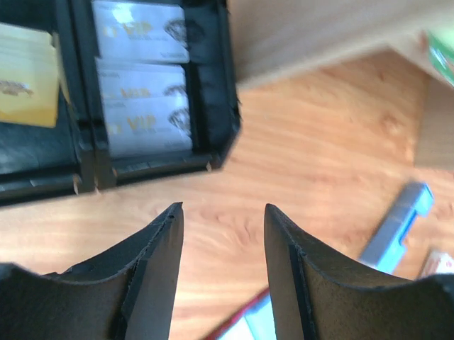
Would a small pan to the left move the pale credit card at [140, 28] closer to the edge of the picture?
No.

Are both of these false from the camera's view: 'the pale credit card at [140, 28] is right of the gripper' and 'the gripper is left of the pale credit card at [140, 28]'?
Yes.

